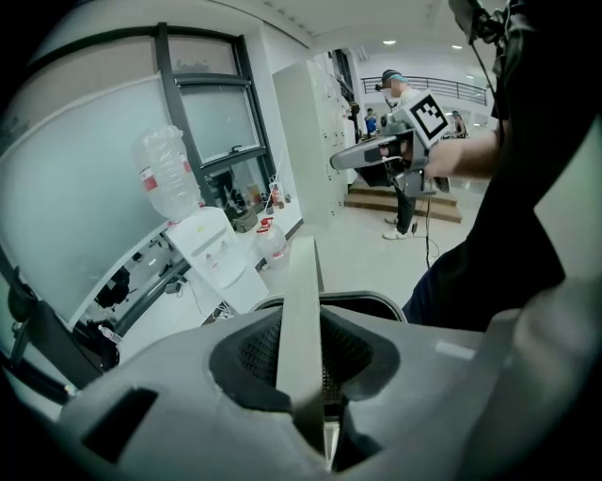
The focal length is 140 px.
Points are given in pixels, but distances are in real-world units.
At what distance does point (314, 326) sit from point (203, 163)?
1.437m

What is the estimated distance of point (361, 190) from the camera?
7.352ft

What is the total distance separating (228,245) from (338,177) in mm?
1574

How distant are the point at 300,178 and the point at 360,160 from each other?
1.560 meters

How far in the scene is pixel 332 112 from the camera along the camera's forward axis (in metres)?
1.314

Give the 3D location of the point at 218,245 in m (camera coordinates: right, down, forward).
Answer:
(-0.475, 0.047, 0.747)

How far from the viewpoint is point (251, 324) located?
0.073 m

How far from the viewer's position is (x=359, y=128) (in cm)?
253.7

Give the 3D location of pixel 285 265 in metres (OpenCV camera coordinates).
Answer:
(-0.160, 0.281, 1.402)

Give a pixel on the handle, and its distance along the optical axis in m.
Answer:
[302,310], 0.095 m

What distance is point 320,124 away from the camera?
3.805ft

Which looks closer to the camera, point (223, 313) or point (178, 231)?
point (178, 231)

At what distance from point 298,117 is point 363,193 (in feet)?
5.210

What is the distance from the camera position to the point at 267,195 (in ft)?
4.990

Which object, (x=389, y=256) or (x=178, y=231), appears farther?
(x=389, y=256)

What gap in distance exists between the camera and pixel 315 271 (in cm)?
11.9

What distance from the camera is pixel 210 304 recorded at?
0.991 meters

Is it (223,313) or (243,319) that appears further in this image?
(223,313)
